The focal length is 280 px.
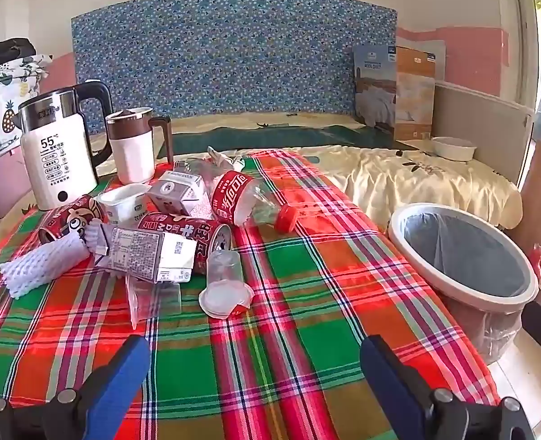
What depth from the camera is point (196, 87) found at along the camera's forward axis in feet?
4.640

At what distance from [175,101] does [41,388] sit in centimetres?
158.0

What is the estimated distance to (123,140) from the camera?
0.423m

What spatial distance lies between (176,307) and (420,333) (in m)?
0.204

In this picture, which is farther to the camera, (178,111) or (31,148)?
(178,111)

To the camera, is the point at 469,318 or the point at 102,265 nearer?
the point at 102,265

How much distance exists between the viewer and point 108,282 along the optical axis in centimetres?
23.9

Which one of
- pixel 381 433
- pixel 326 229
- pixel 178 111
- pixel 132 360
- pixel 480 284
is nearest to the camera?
pixel 132 360

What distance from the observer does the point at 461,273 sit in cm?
40.3

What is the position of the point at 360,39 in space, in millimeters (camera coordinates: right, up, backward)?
(566, 1141, -1399)

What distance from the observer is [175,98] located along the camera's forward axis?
4.658 feet

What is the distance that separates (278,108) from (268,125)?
27.2 centimetres

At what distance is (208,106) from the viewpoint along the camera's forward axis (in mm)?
1482

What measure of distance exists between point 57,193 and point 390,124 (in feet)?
4.709

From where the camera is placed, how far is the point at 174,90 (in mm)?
1398

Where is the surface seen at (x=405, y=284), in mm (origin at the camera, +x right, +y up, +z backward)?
(136, -59, -247)

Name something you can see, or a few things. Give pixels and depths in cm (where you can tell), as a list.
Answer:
- red-and-green plaid tablecloth (259, 372): 16.5 cm
- white electric kettle (54, 155): 37.1 cm
- clear cola bottle (245, 202)

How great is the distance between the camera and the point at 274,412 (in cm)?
13.9
